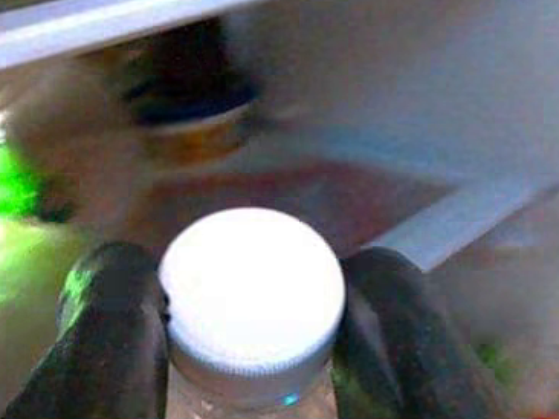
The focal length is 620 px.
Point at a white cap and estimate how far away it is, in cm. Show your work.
Pixel: (251, 277)
Opposite edges: (242, 208), (268, 403)
Size in pixels = √((268 - 242)² + (403 - 208)²) = 197 px
Physical size ≈ 2.9 cm
Depth = focal length × physical size / size in pixels = 620 × 2.9 / 197 = 9.1 cm
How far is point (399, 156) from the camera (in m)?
0.403
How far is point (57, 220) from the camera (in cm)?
41.3
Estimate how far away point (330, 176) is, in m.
0.412
